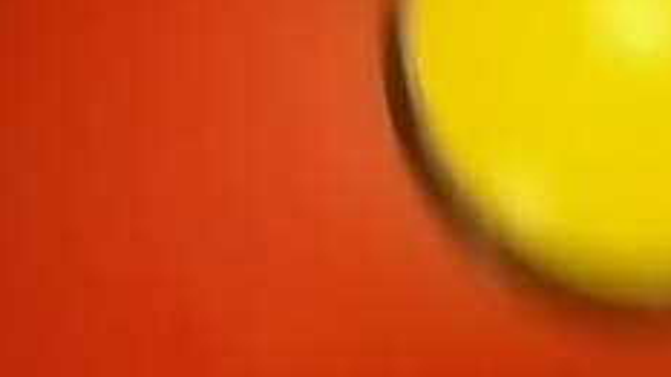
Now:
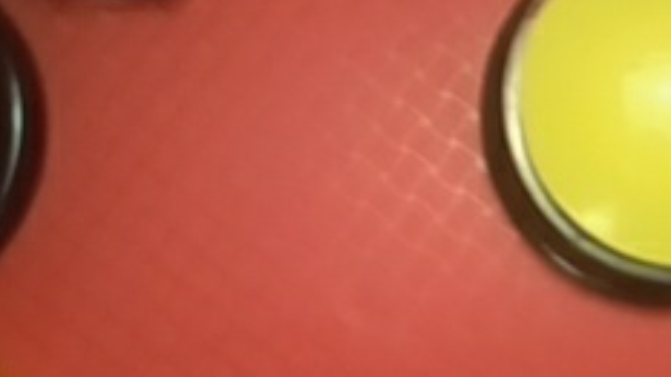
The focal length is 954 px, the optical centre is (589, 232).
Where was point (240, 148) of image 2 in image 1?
[83, 66]
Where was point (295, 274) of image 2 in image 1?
[143, 236]
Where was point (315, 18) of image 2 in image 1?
out of view
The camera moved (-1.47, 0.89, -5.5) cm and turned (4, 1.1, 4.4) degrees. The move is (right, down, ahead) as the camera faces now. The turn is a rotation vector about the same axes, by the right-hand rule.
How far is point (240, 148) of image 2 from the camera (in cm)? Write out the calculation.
Same point in image 1: (83, 66)
Lens distortion: too large to triangulate
Depth by eye ≈ 22.7 cm
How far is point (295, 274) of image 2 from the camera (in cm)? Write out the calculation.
Same point in image 1: (143, 236)
Lens distortion: too large to triangulate
Depth by eye ≈ 22.6 cm
